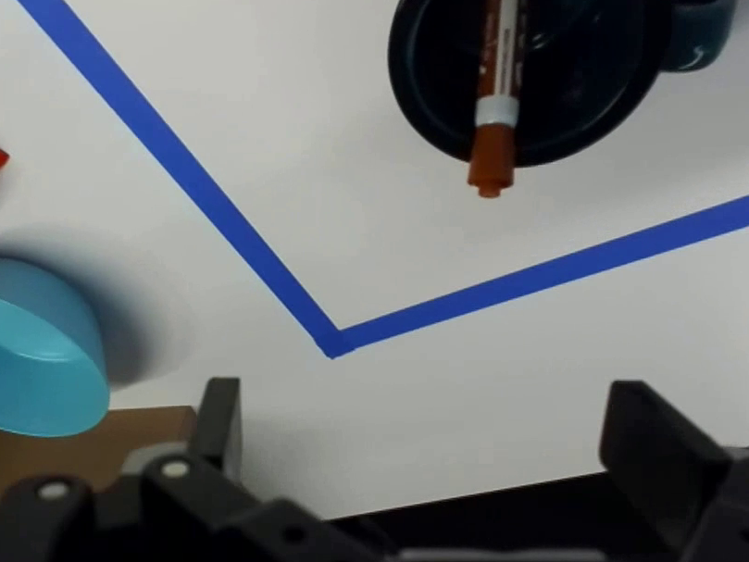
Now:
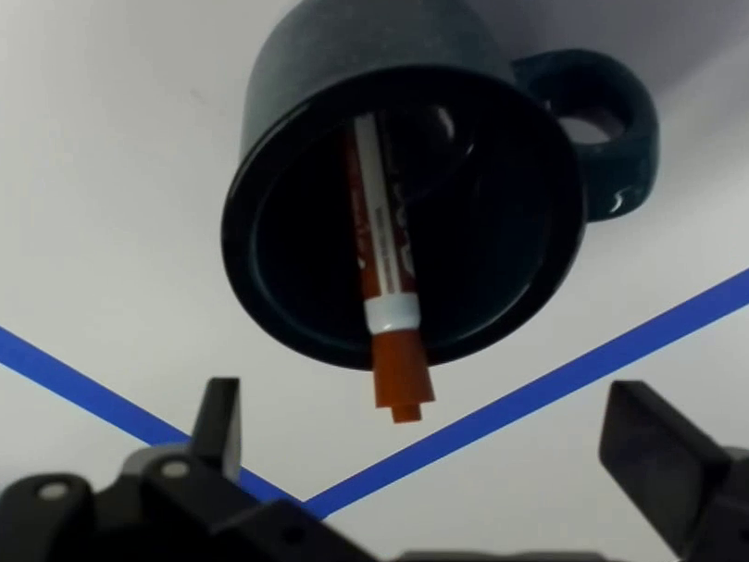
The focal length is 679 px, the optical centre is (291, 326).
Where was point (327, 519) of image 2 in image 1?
[354, 352]
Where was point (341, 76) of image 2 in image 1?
out of view
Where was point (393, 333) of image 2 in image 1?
[495, 126]
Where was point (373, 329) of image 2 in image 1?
[479, 121]
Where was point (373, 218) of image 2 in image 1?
[501, 36]
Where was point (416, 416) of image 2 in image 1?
[496, 194]
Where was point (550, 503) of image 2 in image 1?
[545, 380]
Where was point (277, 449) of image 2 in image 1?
[334, 272]
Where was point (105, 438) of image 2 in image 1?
[197, 230]
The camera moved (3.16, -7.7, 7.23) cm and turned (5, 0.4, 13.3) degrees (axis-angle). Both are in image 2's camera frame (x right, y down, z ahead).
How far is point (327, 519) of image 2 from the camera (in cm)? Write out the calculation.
In image 1: (354, 352)
Lens distortion: small
Without the rotation = (354, 352) rotated by (-5, -0.4, -13.3) degrees = (361, 396)
Disparity in y = 396 - 519 = -123 px
Pixels from centre = 396 - 326 = 70 px
Depth = (focal length * move down - pixels from centre * move ahead) / disparity = (679 * (-7.7) - 70 * 7.23) / (-123) = (-5228.3 - 506.1) / (-123) = -5734.4 / (-123) = 46.6 cm
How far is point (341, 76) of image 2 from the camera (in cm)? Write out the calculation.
In image 1: out of view, so can't triangulate
Depth ≈ 17.2 cm
